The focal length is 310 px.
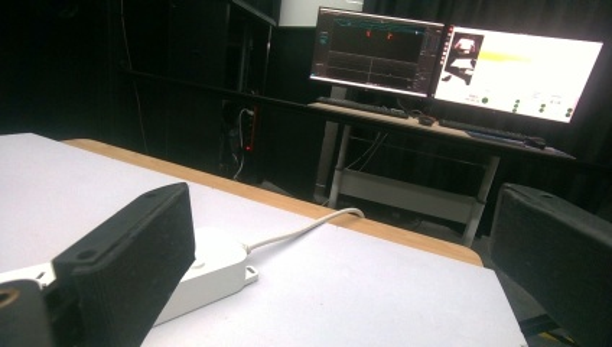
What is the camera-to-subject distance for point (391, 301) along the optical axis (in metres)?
0.294

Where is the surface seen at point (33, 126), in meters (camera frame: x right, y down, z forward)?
(-0.946, -0.162, 1.084)

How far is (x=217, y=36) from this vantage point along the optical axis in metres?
1.573

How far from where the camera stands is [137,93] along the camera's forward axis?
4.938 feet

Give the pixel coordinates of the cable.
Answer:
(303, 230)

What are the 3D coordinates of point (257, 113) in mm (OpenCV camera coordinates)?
(-345, -429, 2264)

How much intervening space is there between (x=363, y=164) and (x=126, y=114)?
142.5cm

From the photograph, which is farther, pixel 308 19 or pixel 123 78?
pixel 308 19

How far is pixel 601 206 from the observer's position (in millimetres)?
1790

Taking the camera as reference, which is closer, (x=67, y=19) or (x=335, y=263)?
(x=335, y=263)

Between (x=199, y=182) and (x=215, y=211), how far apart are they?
153mm

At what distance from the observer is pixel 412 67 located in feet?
5.236

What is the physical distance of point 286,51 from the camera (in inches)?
84.05

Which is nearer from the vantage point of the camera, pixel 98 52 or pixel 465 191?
pixel 98 52

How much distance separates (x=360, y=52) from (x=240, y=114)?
3.019 feet

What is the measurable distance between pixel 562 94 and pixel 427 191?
0.750 meters

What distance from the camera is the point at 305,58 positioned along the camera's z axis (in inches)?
82.64

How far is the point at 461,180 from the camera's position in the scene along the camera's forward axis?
1.989 metres
